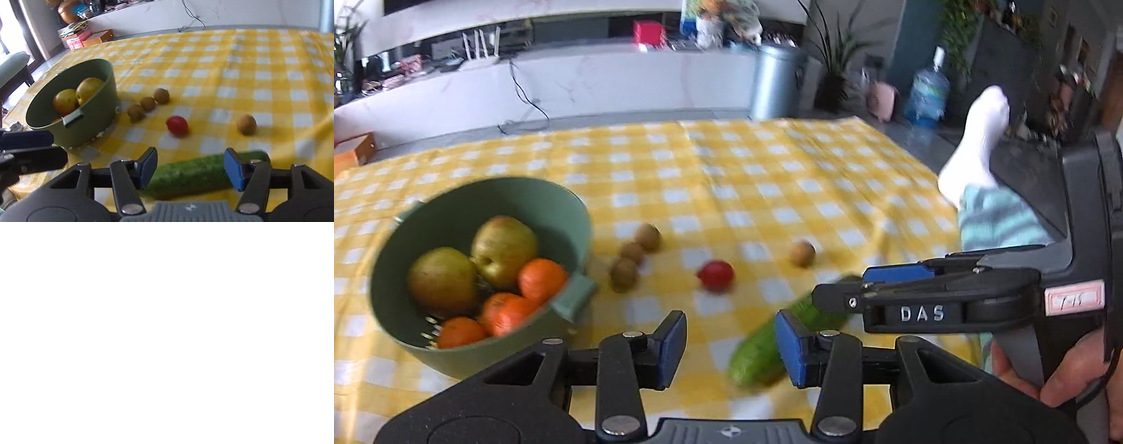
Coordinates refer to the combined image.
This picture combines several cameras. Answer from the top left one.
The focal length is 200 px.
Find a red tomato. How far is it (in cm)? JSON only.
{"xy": [178, 125], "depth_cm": 28.0}
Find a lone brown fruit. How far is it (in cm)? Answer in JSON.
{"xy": [246, 124], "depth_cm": 25.9}
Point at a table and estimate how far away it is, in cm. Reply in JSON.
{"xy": [313, 75], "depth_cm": 33.0}
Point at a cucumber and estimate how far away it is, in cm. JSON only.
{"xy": [192, 175], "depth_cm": 20.1}
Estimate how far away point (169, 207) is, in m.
0.055
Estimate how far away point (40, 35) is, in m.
2.062
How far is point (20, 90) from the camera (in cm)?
133.7
